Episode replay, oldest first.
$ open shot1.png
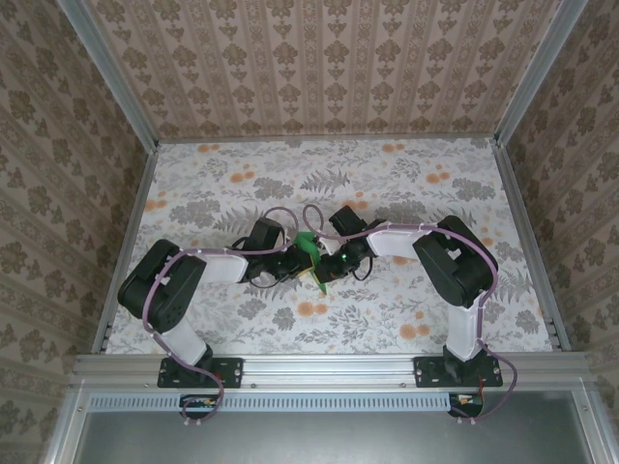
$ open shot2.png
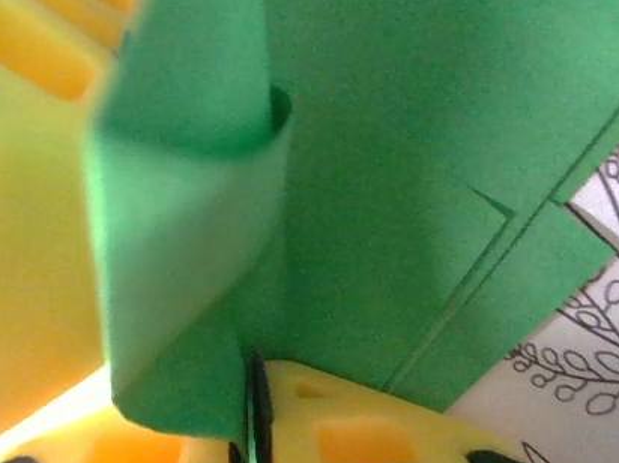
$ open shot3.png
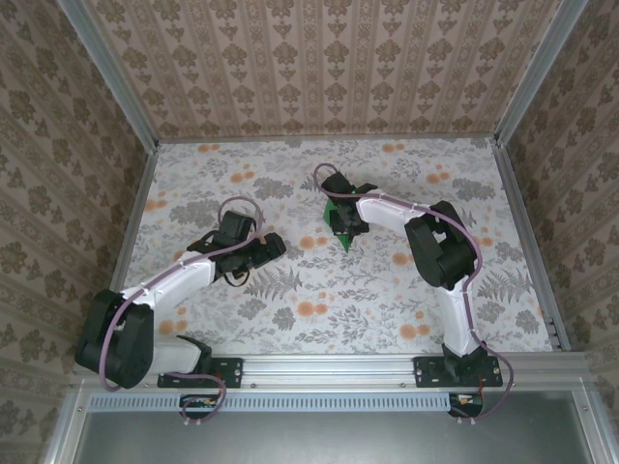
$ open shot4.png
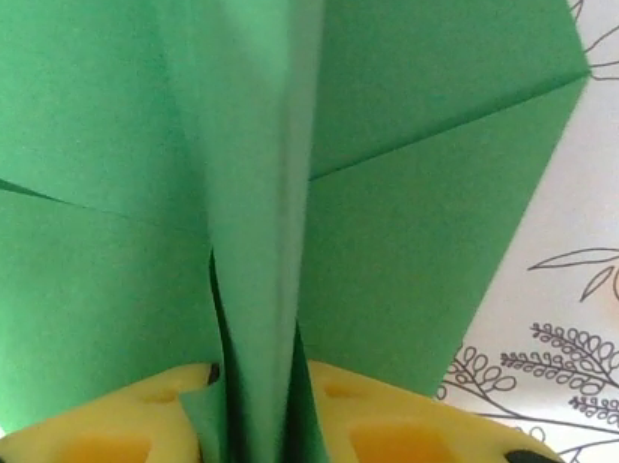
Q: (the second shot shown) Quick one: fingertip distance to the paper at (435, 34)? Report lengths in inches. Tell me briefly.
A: Around 2.4 inches, I'd say.
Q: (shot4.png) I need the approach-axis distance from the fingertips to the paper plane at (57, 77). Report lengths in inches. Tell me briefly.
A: About 0.6 inches.
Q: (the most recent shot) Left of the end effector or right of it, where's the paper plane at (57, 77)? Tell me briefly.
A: Left, judging by the image.
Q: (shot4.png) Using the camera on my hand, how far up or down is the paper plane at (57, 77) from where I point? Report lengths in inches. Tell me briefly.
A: Approximately 1.8 inches up.
